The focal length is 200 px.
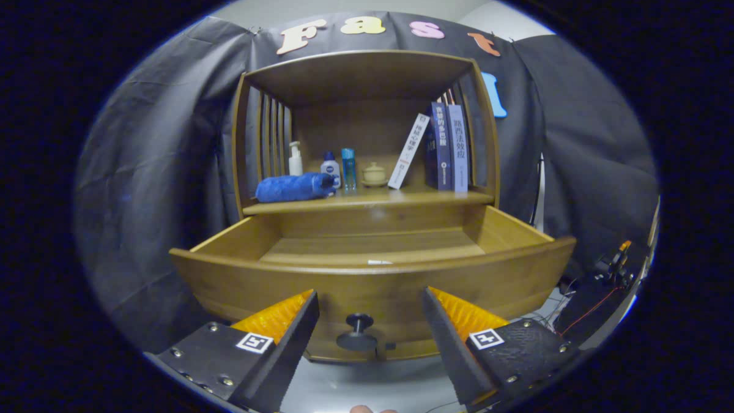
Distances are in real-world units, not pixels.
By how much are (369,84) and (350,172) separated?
0.342 m

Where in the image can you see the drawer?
(374,267)

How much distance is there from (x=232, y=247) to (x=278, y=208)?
133 millimetres

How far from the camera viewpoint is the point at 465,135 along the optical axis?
0.442m

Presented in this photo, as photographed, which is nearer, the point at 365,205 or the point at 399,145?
the point at 365,205

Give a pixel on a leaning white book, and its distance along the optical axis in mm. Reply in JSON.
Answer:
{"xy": [408, 151], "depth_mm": 517}

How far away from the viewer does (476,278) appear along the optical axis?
14.0 cm

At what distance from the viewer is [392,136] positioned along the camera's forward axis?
69.1cm

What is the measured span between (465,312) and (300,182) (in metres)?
0.401

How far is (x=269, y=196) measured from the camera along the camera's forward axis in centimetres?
42.2

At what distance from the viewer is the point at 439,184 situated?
49.5cm

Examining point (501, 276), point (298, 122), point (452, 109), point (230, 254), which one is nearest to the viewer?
point (501, 276)

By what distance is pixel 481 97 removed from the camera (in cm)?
33.9

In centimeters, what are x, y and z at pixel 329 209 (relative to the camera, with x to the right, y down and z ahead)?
(-7.1, 0.6, 38.1)

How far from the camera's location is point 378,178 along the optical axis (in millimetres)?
602

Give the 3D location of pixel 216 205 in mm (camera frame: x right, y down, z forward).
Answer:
(-743, -19, 783)

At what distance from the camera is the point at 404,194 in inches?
18.09

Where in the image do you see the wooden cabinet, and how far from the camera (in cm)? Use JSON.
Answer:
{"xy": [367, 141], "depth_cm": 69.8}

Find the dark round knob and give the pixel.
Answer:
[356, 332]

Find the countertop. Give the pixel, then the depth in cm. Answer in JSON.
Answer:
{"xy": [404, 198], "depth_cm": 40.3}

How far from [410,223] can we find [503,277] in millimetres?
380

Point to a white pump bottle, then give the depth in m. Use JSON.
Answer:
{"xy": [295, 159], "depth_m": 0.584}

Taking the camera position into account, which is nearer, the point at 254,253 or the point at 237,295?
the point at 237,295
